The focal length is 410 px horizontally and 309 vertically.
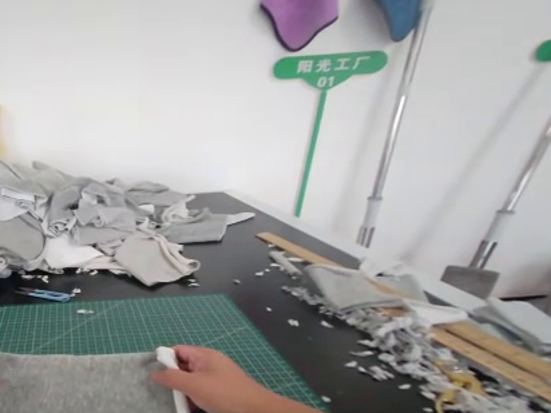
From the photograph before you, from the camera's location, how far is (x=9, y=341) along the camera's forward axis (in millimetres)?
442

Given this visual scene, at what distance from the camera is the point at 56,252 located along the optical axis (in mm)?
690

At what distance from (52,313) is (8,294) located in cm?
16.6

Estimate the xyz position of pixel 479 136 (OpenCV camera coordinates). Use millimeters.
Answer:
(560, -267, 1794)

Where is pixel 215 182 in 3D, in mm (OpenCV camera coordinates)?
(-183, -109, 1468)

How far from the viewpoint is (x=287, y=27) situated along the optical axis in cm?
133.5

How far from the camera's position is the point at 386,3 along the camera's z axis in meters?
1.387

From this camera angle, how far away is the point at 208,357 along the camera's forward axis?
0.385 metres

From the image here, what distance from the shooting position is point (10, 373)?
12.84 inches

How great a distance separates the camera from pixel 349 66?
4.963 ft

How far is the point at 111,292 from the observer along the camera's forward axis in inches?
24.91

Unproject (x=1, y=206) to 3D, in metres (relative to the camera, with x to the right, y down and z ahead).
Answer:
(-0.452, -0.018, 0.633)

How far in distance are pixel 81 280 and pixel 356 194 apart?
1177 mm

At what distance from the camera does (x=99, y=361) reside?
1.208ft
